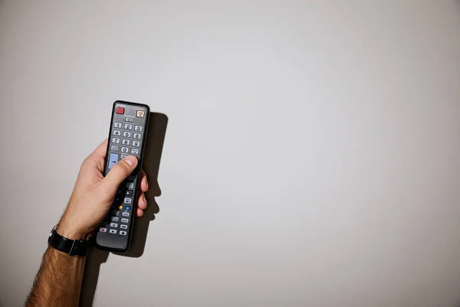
Input: The black wristwatch, length end to end?
Output: 6.2 centimetres
Input: Not the length, the width: how wide is the black remote control?
Output: 5.1 centimetres
Input: How far away from the viewer does the black wristwatch sit?
Output: 47.9 centimetres
